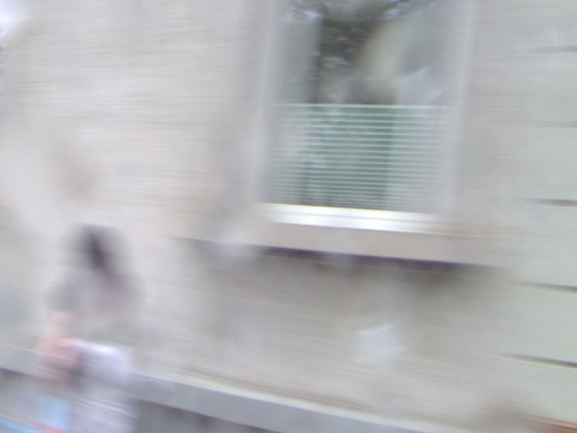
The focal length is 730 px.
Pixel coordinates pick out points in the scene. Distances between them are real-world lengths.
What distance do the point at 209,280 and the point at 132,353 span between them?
0.61m

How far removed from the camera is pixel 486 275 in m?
3.66

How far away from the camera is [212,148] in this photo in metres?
4.34

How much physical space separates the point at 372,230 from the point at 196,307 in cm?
108

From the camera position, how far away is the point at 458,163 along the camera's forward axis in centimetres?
381

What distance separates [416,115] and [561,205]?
3.10ft

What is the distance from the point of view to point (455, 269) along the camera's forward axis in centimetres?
368

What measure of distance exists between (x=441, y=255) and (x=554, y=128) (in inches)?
29.9

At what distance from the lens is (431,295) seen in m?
3.75

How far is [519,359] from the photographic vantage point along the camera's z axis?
141 inches

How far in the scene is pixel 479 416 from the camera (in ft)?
11.8

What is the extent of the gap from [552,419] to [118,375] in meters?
2.10

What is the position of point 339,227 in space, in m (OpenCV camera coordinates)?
(0.27, 0.06, 4.21)

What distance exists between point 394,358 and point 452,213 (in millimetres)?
751

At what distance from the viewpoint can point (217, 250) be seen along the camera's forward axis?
13.8 ft

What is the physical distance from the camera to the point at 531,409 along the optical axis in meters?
3.51

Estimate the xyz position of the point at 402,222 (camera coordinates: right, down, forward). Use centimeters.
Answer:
(60, 4, 408)

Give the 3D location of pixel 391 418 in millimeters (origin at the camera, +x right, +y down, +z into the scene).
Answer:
(508, 984, 3721)
